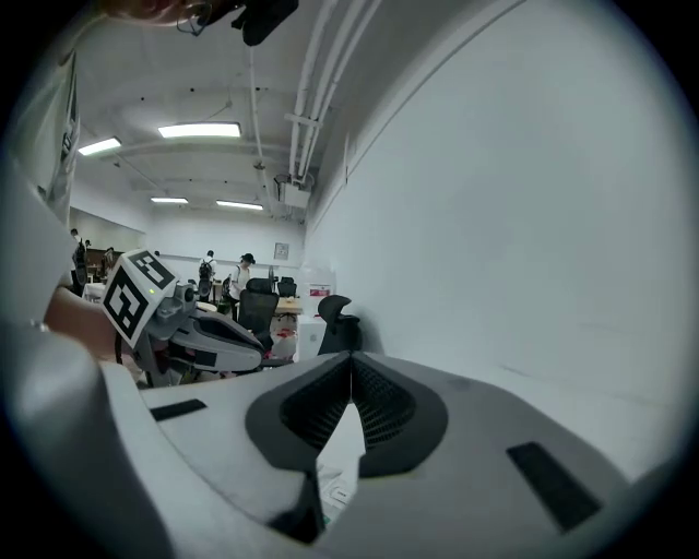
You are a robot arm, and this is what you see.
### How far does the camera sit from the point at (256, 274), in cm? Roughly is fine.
I'd estimate 530 cm.

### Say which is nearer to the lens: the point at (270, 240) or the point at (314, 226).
Looks like the point at (314, 226).

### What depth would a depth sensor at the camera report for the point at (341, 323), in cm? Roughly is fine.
Roughly 89 cm.

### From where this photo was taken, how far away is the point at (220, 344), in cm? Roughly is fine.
Looks like 14 cm.

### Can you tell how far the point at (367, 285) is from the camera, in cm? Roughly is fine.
Roughly 92 cm.

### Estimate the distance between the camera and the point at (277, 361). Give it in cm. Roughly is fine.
Its depth is about 107 cm.

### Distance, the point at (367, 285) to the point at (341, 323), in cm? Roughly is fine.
It comes to 26 cm.

